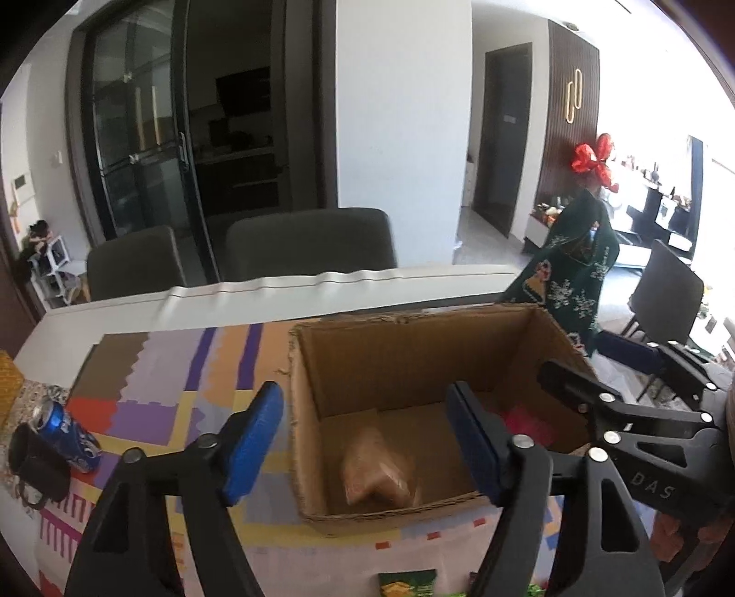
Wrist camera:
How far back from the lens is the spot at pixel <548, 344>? I'd say 22.9 centimeters.
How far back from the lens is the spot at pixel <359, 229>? I'd say 58.7 centimeters.
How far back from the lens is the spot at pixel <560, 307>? I'd say 29.1 centimeters.
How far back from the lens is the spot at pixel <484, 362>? I'd say 28.1 centimeters.
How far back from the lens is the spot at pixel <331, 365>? I'd say 25.0 centimeters.
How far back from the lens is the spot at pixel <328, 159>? I'd say 108.5 centimeters.
